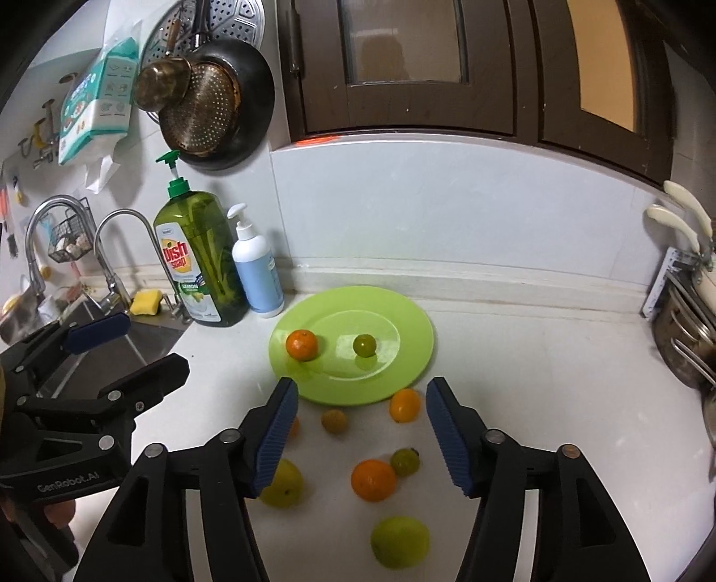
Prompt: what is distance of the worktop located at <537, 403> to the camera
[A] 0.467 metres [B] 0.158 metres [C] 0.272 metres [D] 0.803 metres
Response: [C] 0.272 metres

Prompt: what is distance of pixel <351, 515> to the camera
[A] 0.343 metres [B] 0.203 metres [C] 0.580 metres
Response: [B] 0.203 metres

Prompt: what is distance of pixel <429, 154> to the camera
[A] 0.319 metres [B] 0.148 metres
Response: [A] 0.319 metres

